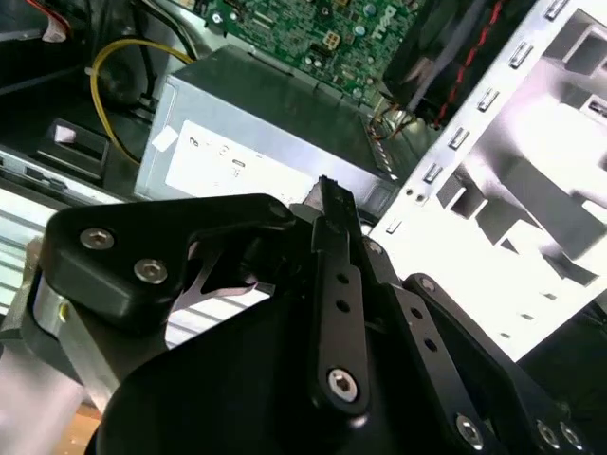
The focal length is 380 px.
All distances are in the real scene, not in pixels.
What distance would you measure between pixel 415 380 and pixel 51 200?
0.756ft

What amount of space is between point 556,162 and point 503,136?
0.06 metres

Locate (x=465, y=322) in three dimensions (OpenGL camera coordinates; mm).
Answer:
(47, -29, -108)

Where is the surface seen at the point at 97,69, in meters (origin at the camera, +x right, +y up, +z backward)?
(-0.148, 0.112, -0.269)

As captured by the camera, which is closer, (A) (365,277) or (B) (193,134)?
(A) (365,277)

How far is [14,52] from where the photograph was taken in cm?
24.4

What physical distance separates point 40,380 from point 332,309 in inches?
17.81

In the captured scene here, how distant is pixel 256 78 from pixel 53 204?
0.16 m

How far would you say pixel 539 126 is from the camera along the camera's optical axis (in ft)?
1.14

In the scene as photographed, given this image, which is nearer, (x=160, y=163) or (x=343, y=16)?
(x=160, y=163)

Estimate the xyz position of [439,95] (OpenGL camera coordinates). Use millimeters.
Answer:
(70, 66, -191)

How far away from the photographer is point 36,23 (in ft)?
0.86

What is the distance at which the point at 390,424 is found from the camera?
0.230 ft

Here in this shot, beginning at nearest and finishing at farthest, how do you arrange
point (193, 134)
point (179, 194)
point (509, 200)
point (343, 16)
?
point (193, 134) < point (179, 194) < point (343, 16) < point (509, 200)

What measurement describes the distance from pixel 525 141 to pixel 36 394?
564mm

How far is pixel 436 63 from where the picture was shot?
18.4 centimetres

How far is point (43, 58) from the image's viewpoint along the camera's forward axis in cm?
27.3

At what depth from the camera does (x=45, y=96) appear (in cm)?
30.5

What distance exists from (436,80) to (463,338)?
137mm

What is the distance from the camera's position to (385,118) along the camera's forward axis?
295mm

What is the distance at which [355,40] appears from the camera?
307 mm

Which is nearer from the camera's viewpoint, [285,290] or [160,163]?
[285,290]

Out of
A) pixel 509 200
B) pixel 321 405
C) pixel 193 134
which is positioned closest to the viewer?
pixel 321 405
